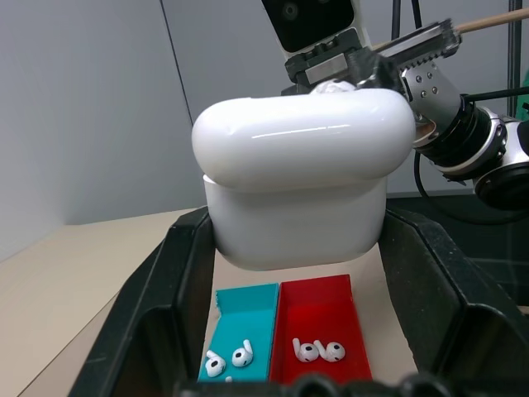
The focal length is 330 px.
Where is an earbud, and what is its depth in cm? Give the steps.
Location: (306, 351)
Opposite edges: (294, 350), (316, 350)
Span in pixels = 316 - 294 = 22 px
True span ~ 1.9 cm
Depth = focal length * true span / span in pixels = 330 * 1.9 / 22 = 28.5 cm
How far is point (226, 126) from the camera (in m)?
0.069
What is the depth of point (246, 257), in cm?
9.1
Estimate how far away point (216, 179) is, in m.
0.075
